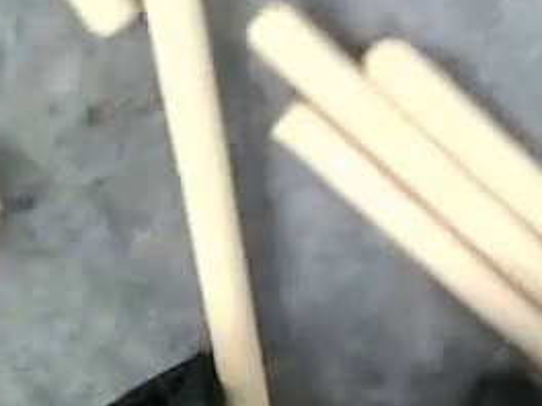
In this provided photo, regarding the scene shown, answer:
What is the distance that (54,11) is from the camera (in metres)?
0.108

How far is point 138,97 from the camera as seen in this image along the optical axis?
11.2cm

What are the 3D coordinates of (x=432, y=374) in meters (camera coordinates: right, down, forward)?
(0.022, 0.024, 0.126)

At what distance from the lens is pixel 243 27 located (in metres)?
0.108

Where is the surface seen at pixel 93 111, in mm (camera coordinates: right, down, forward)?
(-21, -11, 112)

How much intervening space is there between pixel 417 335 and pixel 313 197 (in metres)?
0.025

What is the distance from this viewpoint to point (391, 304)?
0.399ft

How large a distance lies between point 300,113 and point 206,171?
13mm

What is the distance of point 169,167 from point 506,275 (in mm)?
44

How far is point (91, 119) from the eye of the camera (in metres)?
0.113

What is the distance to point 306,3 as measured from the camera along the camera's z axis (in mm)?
106

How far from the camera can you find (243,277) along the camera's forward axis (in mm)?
114

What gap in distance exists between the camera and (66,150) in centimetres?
11.4

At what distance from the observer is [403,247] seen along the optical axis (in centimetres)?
11.8

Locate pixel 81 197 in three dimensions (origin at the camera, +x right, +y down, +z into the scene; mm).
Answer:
(-24, -1, 116)

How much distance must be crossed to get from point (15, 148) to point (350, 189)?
0.134 ft

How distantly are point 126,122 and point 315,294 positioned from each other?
33 millimetres

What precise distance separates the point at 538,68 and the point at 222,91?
3.7cm
